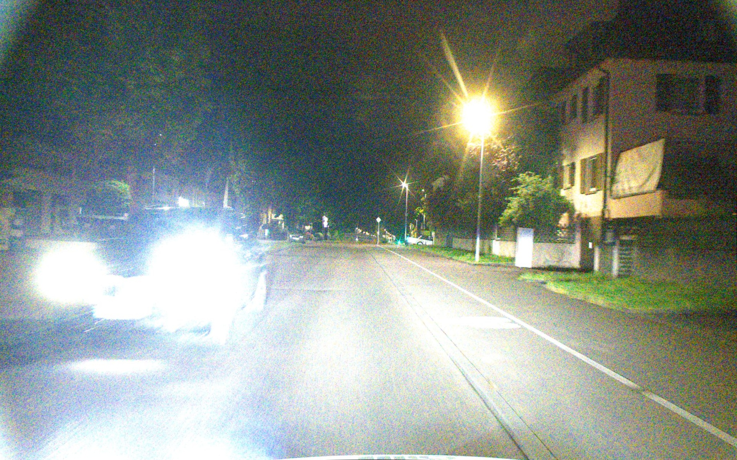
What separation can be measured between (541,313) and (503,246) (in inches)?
809

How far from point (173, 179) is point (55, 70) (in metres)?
47.8

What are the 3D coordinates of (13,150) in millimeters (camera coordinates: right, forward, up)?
(-10899, 18707, 2191)

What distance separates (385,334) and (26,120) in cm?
1674

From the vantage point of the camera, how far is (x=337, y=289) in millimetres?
15598

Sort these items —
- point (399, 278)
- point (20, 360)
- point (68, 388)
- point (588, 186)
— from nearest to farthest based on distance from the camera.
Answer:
point (68, 388) → point (20, 360) → point (399, 278) → point (588, 186)

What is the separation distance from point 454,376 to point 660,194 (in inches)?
620

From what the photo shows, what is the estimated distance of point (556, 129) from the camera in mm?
27354

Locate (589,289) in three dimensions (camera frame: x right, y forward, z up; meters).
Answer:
(4.99, 14.41, -1.40)

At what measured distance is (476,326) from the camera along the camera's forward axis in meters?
9.64

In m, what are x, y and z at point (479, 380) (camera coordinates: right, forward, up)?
(1.05, 6.21, -1.47)

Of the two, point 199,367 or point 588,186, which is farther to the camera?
point 588,186

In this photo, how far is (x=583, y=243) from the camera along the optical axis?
85.3ft

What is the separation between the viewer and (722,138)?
23450 mm

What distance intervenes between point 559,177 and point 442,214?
72.9 feet

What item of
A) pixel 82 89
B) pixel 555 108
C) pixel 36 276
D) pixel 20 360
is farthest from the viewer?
pixel 555 108

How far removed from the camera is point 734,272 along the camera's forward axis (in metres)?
12.5

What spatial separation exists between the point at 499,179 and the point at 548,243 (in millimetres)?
8683

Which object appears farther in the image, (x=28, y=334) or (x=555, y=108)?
(x=555, y=108)

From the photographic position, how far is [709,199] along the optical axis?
19.6 meters

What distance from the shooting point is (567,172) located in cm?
2859

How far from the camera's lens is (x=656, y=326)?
977 cm

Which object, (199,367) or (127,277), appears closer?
(199,367)
